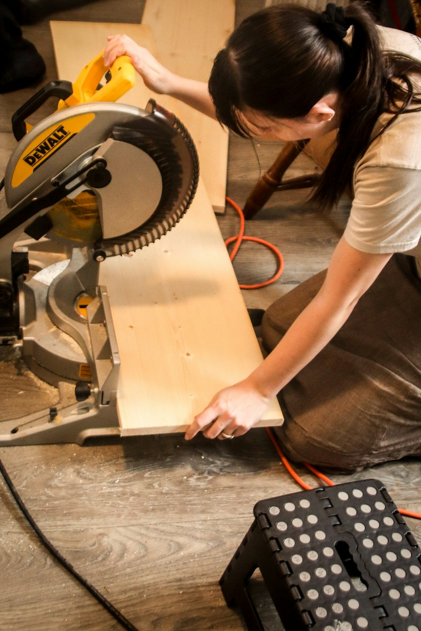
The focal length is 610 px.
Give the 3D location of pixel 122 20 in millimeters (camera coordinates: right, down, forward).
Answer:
(-400, -1348, 2776)

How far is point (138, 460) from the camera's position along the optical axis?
4.43 feet

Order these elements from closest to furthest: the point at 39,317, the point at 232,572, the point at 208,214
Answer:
the point at 232,572
the point at 39,317
the point at 208,214

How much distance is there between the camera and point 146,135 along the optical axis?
107cm

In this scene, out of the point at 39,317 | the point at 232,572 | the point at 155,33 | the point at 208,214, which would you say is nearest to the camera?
the point at 232,572

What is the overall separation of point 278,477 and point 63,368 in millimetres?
544

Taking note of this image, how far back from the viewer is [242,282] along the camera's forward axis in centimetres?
180

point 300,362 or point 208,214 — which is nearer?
point 300,362

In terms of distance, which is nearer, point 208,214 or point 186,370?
point 186,370

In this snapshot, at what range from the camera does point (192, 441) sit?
4.59ft

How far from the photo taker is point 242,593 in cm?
112

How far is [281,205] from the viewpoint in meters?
2.08

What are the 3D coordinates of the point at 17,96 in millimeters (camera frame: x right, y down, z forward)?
(-712, -809, 2245)

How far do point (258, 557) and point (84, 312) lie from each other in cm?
67

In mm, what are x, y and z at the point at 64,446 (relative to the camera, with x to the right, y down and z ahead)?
(-320, 288, 1345)

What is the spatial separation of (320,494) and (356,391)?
13.8 inches

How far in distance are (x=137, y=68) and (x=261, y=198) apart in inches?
30.8

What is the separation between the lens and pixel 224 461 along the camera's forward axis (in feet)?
4.54

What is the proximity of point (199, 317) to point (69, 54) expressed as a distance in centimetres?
119

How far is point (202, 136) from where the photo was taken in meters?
2.03

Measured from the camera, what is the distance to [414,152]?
95 cm

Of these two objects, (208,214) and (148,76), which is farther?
(208,214)

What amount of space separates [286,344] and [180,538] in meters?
0.46
